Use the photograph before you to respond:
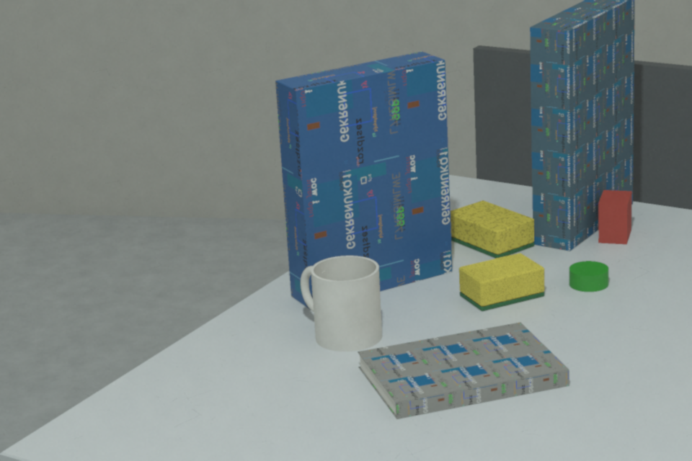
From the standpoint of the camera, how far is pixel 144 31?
457.8 centimetres

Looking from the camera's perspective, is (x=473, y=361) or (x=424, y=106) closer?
(x=473, y=361)

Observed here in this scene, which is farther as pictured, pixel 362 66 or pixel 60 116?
pixel 60 116

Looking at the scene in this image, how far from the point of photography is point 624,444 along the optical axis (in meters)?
1.634

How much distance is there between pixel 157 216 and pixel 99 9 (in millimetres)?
641

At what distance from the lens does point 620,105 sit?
2190 millimetres

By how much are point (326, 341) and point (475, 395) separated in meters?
0.227

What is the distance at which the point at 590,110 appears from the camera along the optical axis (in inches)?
83.17

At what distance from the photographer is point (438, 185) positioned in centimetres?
203.4

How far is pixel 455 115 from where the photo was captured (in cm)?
447.4

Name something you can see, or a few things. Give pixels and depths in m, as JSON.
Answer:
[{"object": "sponge", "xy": [491, 229], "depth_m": 2.111}, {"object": "mug", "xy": [344, 302], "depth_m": 1.854}]

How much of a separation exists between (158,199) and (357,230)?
2.831m

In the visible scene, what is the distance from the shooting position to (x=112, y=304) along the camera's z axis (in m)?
4.179

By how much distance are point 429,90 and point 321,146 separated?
0.161 meters

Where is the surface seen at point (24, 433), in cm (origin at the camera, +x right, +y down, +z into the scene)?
(-70.9, 44.8, 352.9)

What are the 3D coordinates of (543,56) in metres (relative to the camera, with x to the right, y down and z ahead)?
(0.254, -0.224, 2.054)

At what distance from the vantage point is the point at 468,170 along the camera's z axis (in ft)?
14.848

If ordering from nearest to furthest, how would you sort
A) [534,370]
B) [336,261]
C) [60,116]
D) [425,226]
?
1. [534,370]
2. [336,261]
3. [425,226]
4. [60,116]
